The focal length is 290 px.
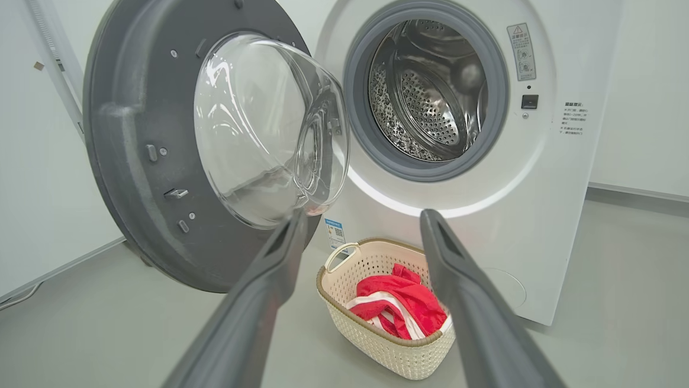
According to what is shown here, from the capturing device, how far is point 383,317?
0.539m

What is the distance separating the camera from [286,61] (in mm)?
381

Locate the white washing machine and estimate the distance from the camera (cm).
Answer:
[535, 227], 44.6 cm

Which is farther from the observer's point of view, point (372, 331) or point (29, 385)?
point (29, 385)

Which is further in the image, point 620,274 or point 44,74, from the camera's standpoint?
point 44,74

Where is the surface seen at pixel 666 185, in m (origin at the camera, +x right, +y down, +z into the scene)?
(0.875, -0.023, 0.734)

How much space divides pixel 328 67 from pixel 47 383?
2.940 feet

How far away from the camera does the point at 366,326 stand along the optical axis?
462 millimetres

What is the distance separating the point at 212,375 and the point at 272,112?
1.102 feet

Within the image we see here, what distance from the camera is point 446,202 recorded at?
21.46 inches

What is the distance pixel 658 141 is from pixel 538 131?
2.043 ft

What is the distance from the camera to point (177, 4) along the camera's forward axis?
0.268 metres

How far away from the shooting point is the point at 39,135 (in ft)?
2.633

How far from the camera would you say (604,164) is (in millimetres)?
807

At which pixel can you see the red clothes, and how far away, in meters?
[399,307], 0.526 meters

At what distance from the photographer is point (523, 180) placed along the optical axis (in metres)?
0.426

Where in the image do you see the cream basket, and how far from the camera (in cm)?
(388, 345), 45.3 cm

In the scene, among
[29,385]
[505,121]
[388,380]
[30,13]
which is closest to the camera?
[505,121]

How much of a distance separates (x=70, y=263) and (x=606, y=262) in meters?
1.519

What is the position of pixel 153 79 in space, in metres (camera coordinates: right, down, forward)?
(-0.169, -0.101, 0.251)
